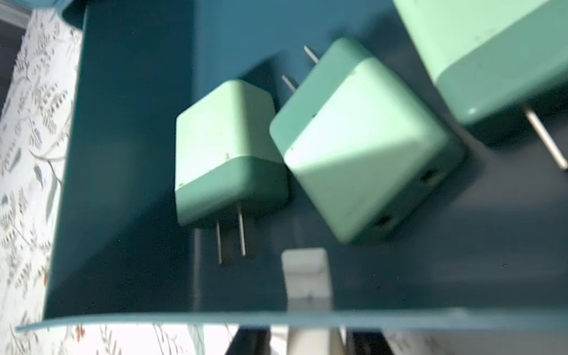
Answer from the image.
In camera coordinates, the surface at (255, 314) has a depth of 7.9cm.
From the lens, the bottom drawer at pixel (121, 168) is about 15.4cm away.
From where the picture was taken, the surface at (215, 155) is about 13.3cm away.
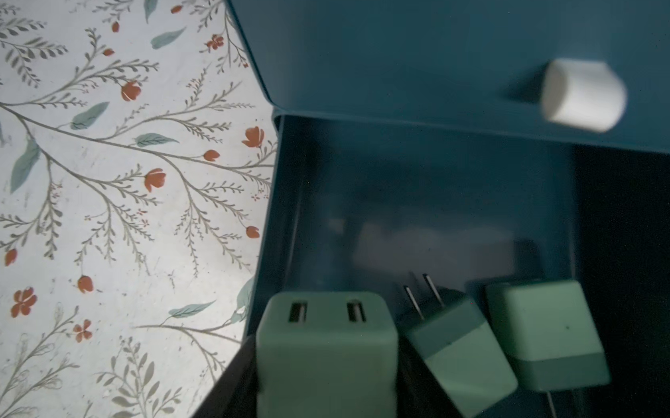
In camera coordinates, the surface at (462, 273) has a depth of 16.7cm.
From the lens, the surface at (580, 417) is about 15.1cm away.
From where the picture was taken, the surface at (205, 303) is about 16.7cm away.
